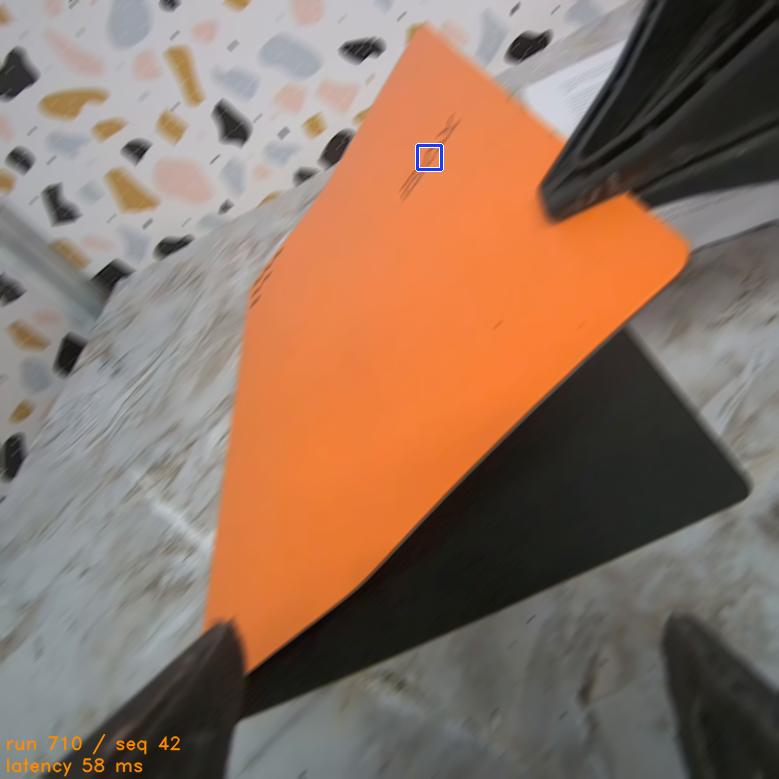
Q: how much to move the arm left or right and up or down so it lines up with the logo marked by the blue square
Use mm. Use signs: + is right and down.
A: -8, -80
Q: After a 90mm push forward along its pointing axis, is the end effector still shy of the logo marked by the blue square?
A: Yes.
